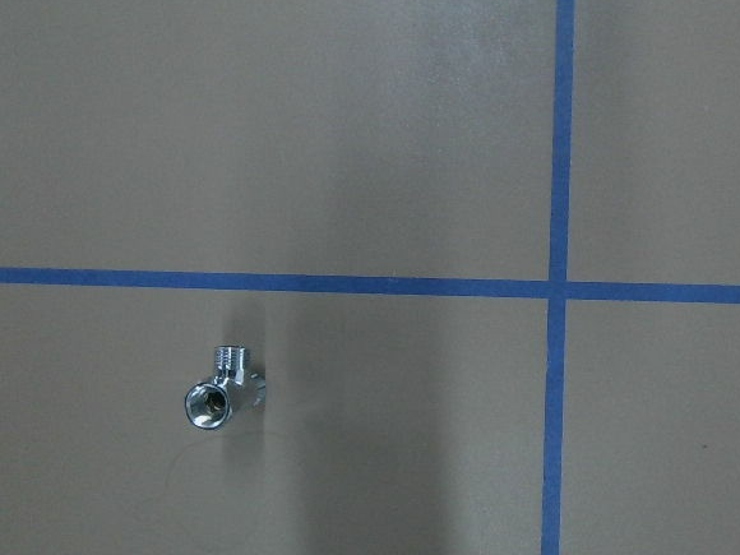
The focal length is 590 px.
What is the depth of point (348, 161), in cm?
35.3
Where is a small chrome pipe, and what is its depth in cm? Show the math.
Pixel: (234, 391)
Opposite edges: (185, 406), (247, 370)
Size in the image = sqrt((247 - 185)^2 + (406 - 370)^2) = 72 px
Real size: about 3.9 cm
Distance from the camera = focal length * real size / size in the image = 590 * 3.9 / 72 = 32.0 cm
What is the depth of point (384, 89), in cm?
35.2
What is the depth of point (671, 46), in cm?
33.6
